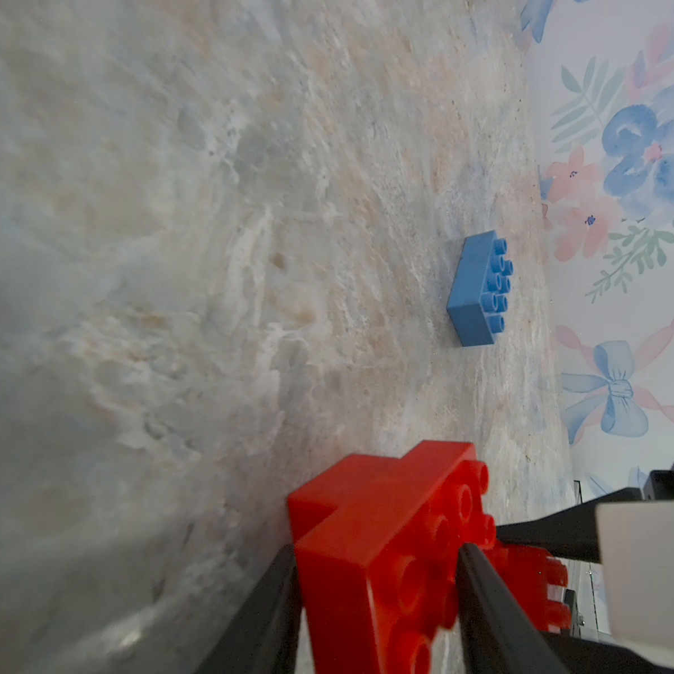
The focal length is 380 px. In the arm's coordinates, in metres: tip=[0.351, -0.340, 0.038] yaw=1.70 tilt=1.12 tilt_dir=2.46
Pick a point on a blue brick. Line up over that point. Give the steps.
Blue brick: at (483, 286)
Spot straight below the gripper: (380, 556)
Gap right in the image ≈ 0.112 m
Gap up in the image ≈ 0.100 m
Image right, in the arm's axes = (cos(yaw), sin(yaw)) = (cos(1.70), sin(1.70)) = (-0.129, 0.992)
Image up, in the arm's axes = (-sin(yaw), cos(yaw)) = (-0.992, -0.129)
Move = gap right · image right + gap up · image up = 0.112 · (-0.129, 0.992) + 0.100 · (-0.992, -0.129) = (-0.114, 0.098) m
Goal = tip + move = (0.351, -0.340) + (-0.114, 0.098) = (0.237, -0.242) m
Distance to move = √((-0.114)² + 0.098²) = 0.150 m
Already lined up (within 0.02 m)? 0.150 ≥ 0.02, so no
